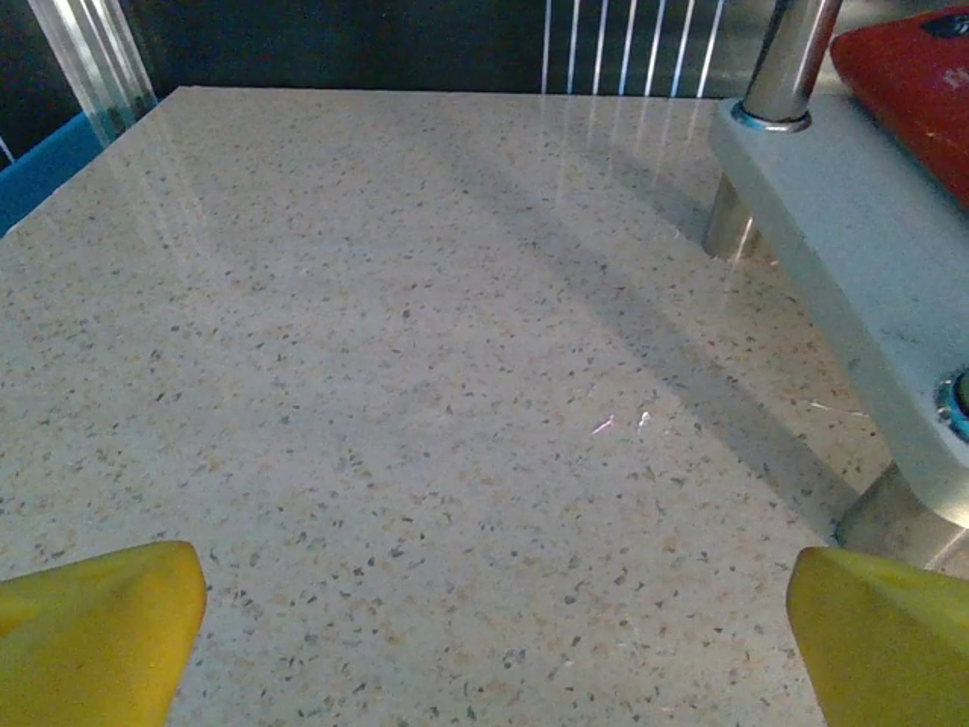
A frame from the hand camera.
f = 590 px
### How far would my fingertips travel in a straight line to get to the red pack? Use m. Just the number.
0.252

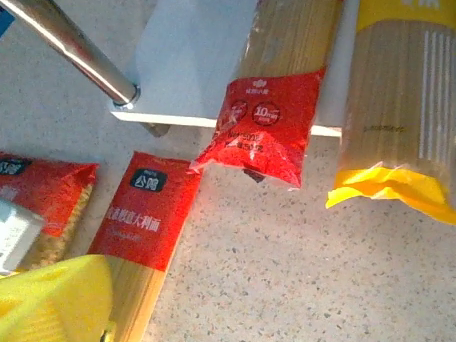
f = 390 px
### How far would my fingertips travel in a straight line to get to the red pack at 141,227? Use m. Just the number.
0.294

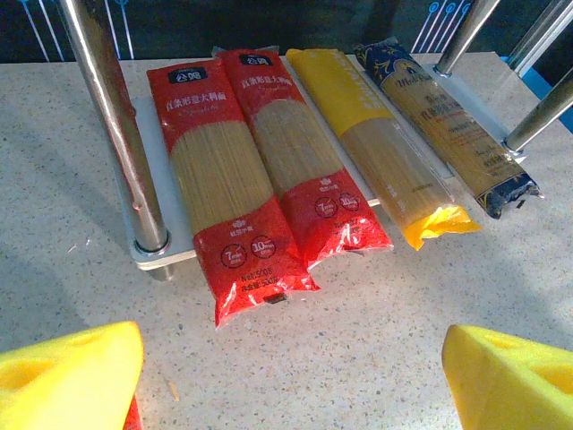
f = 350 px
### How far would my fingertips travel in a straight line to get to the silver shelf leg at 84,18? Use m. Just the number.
0.136

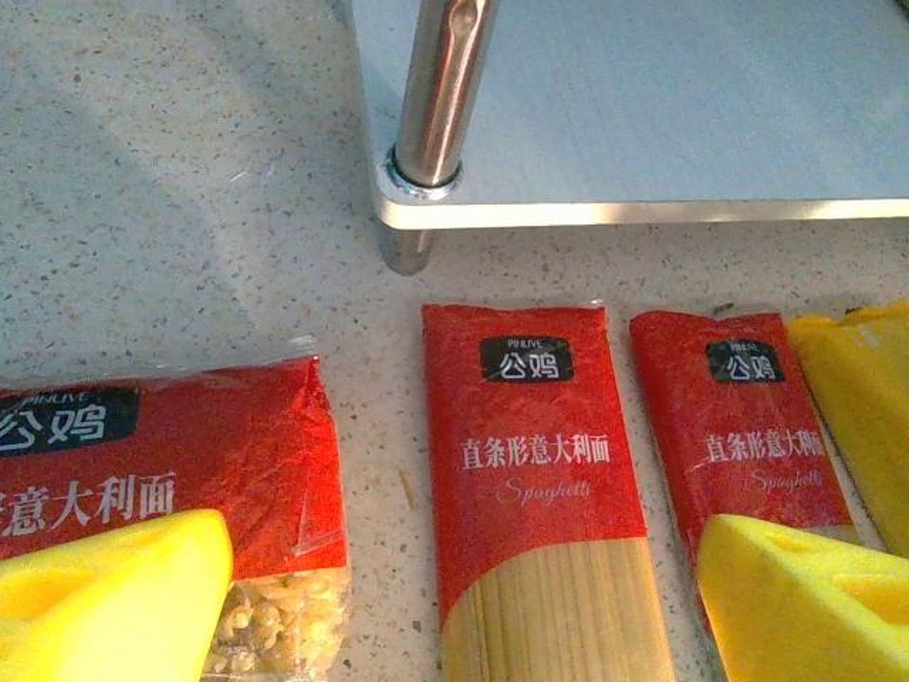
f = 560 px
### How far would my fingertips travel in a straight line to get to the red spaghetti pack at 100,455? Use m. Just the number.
0.131

